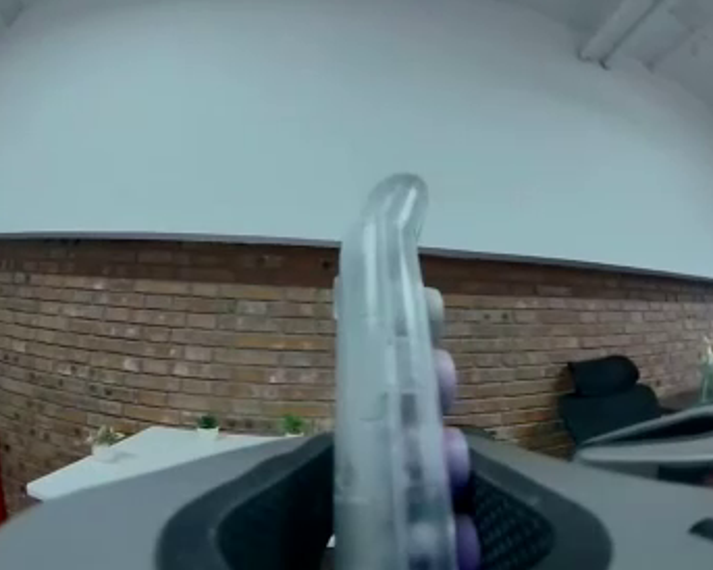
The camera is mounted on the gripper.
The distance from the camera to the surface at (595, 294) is 1225 millimetres.
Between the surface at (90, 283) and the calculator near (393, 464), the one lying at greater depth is the surface at (90, 283).
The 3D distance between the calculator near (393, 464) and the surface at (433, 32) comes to 1743 millimetres.
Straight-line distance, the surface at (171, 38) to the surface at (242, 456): 1745 millimetres.
